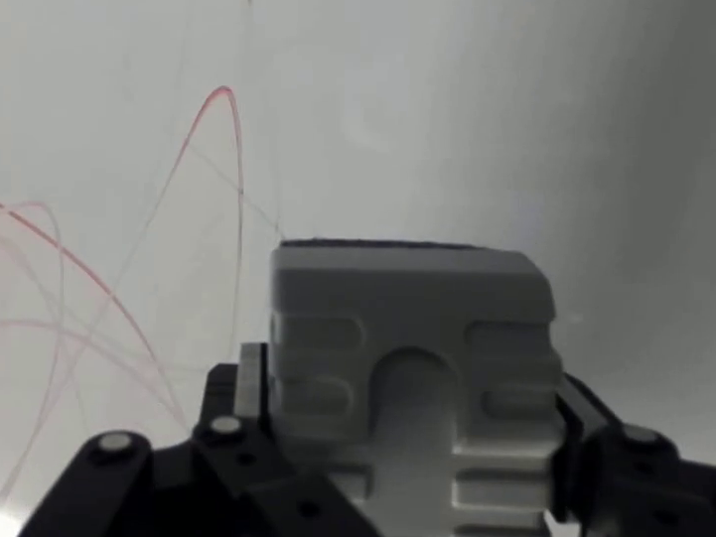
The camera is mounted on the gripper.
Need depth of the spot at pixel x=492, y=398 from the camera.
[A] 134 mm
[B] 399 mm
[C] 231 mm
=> A
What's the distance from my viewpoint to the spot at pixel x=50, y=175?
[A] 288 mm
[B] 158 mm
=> A
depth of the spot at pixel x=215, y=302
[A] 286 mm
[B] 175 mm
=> A
